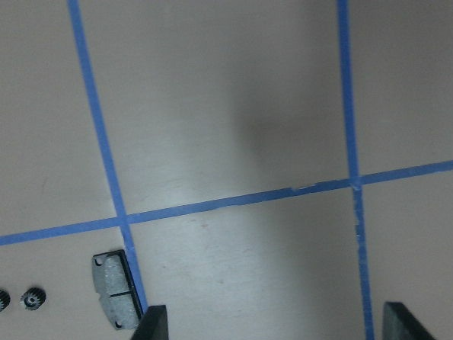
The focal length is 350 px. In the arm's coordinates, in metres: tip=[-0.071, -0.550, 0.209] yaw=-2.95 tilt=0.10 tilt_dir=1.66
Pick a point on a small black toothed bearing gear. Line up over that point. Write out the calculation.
Small black toothed bearing gear: at (33, 299)
Where the gripper would land: (259, 198)
Error right in the image ~ -0.250 m
Error up in the image ~ -0.111 m
Image right, in the arm's axes = (cos(yaw), sin(yaw)) = (cos(-2.95), sin(-2.95)) = (-0.982, -0.190)
Image up, in the arm's axes = (-sin(yaw), cos(yaw)) = (0.190, -0.982)
Move = error right * image right + error up * image up = -0.250 * (-0.982, -0.190) + (-0.111) * (0.190, -0.982) = (0.224, 0.157) m
Target = tip + move = (-0.071, -0.550) + (0.224, 0.157) = (0.153, -0.393) m
Distance to move = sqrt(0.224**2 + 0.157**2) = 0.274 m
Lined up before the move (within 0.02 m)? 0.274 >= 0.02, so no
